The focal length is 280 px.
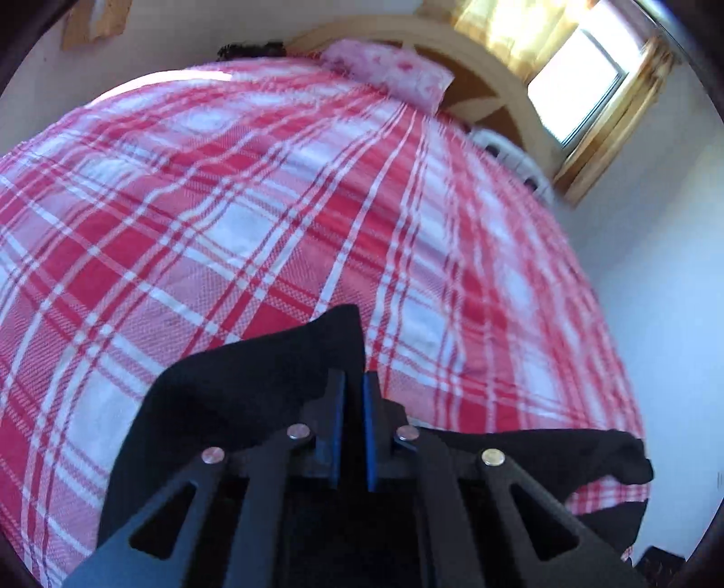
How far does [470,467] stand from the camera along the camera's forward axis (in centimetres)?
6.2

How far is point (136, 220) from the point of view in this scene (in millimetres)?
149

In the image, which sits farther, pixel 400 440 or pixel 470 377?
pixel 470 377

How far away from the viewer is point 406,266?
249 millimetres

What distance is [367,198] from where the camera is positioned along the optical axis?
28.0 centimetres

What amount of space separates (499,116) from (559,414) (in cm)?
163.0

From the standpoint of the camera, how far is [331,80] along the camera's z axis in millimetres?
666

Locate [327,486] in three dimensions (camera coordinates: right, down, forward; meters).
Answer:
(-0.007, 0.046, 0.060)

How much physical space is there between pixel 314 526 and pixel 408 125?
82.5 centimetres

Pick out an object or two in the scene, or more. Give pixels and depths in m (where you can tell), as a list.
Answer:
- pink pillow (388, 73): 0.780 m
- black pants (254, 384): 0.113 m
- red plaid bedspread (272, 204): 0.216 m
- window (584, 85)
- headboard (489, 58)

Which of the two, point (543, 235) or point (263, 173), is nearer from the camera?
point (263, 173)

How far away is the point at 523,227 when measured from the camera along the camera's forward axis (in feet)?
1.841

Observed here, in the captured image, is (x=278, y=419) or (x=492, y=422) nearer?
(x=278, y=419)

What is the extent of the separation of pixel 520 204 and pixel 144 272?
3.032 feet

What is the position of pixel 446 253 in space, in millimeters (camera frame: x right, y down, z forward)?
(104, -62, 295)

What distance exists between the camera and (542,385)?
23.4cm

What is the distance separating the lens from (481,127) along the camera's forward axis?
116.0 centimetres

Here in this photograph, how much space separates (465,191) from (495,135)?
99.0cm
